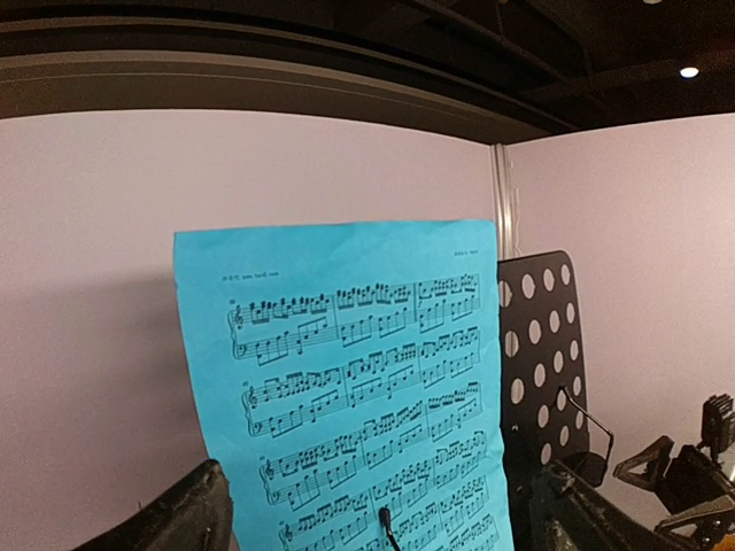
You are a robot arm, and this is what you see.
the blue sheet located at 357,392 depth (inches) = 8
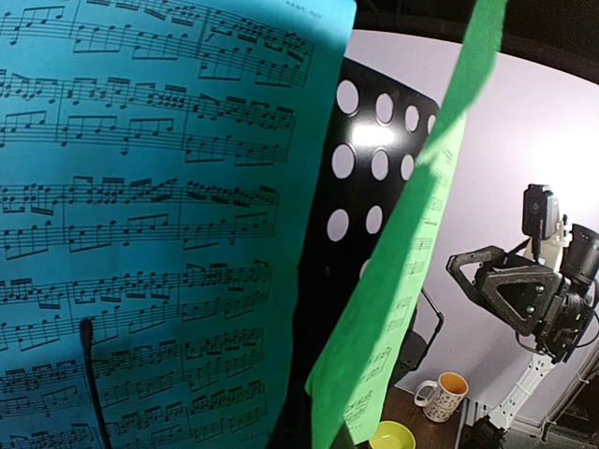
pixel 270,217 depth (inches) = 6
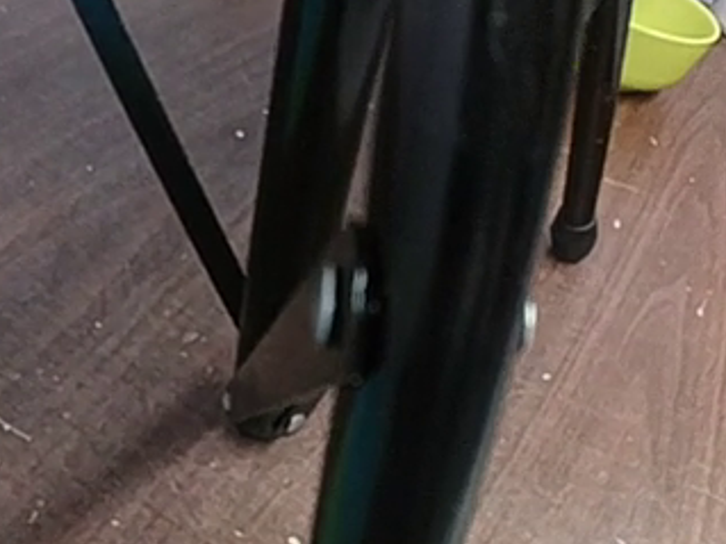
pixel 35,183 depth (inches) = 11
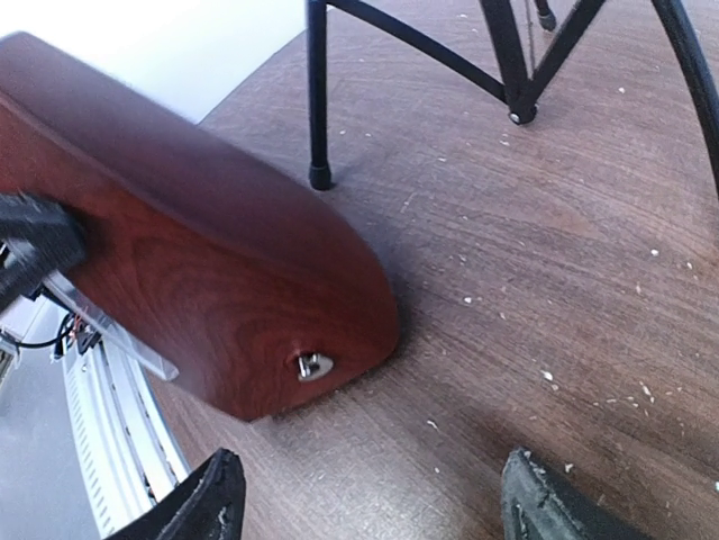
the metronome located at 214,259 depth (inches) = 5
